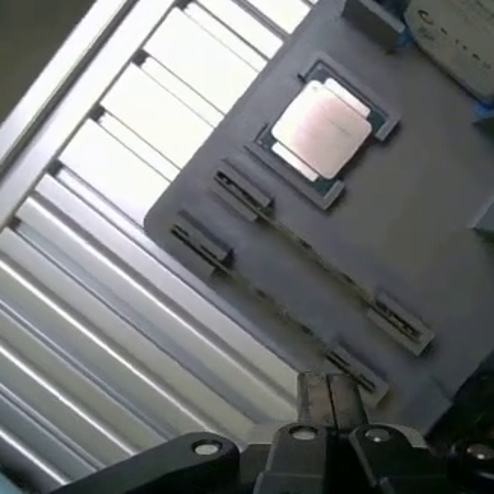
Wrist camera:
Question: If an object sitting exactly at the photo's centre swapped places with the processor chip at pixel (323, 128), which way would that object move, left or right?
Answer: right

Question: If this photo were flipped upside down, would the grey plastic holder block at pixel (393, 232) appear above the processor chip at pixel (323, 128)?
Answer: yes

Question: After the wrist spins the camera 360 degrees about its viewing axis, where does the processor chip at pixel (323, 128) appear, left or right?
Answer: right

